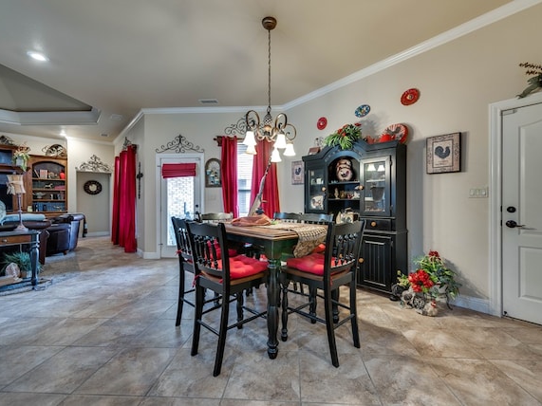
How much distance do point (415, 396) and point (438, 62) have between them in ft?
10.4

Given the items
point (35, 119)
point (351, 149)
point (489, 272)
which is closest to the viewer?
point (489, 272)

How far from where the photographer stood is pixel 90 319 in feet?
8.35

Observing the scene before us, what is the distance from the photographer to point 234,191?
4.80 m

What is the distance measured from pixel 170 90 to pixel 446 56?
3.79m

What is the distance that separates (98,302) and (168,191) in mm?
2512

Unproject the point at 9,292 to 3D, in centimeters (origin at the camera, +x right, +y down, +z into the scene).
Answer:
(-314, 108, 325)

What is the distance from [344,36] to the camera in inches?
109

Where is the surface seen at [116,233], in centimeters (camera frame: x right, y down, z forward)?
(-386, 77, 666)

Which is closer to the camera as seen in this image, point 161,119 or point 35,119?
point 161,119

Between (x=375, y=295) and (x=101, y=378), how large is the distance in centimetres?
269

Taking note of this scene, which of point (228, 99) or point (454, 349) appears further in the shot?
point (228, 99)

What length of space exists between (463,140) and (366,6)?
1.65m

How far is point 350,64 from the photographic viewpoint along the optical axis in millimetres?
3368

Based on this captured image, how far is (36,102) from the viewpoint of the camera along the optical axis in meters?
5.82

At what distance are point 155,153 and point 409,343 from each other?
196 inches

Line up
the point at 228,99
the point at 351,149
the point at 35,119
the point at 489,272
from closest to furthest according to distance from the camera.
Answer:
the point at 489,272 < the point at 351,149 < the point at 228,99 < the point at 35,119

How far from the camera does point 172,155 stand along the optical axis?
505 cm

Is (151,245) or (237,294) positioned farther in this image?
(151,245)

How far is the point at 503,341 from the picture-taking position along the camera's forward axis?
6.58ft

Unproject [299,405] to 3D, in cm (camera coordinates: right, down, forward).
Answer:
(16, 112, 143)

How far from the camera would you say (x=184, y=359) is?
1.87 metres

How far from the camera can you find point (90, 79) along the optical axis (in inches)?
154
